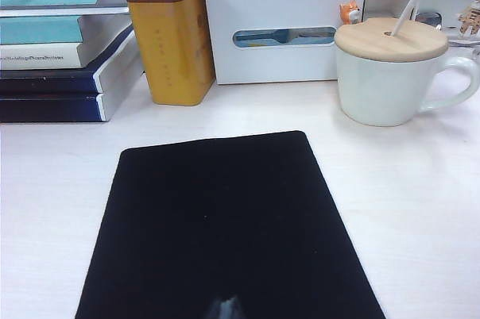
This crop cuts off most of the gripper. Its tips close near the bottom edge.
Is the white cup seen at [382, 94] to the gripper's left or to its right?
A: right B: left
A

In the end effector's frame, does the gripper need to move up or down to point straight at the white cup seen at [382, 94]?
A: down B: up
A

